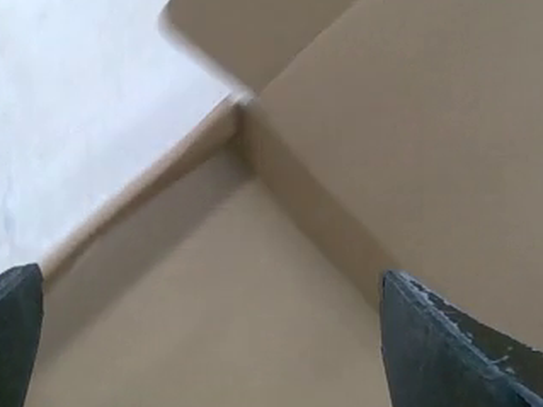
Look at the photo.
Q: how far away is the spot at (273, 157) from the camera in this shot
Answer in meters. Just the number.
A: 0.325
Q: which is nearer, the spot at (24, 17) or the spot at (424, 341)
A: spot at (424, 341)
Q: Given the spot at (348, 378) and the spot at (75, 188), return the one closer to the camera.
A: spot at (348, 378)
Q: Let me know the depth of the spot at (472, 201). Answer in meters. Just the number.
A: 0.265
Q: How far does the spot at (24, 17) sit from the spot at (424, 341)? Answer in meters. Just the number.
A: 0.498
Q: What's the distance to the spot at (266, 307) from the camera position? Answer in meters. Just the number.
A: 0.360
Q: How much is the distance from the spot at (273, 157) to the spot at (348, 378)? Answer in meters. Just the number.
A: 0.127
